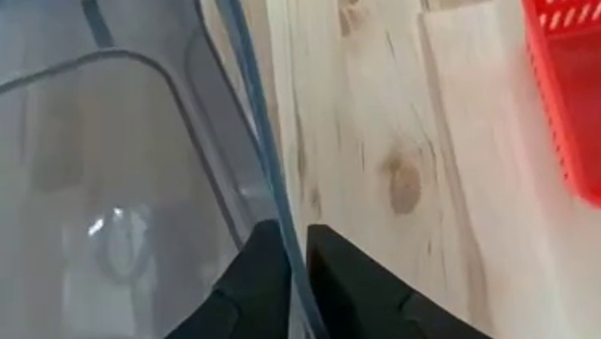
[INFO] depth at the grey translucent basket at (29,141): 13.5 inches
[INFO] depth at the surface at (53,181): 13.2 inches
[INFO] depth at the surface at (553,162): 11.3 inches
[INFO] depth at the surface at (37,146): 13.5 inches
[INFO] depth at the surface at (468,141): 11.7 inches
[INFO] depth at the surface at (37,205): 13.1 inches
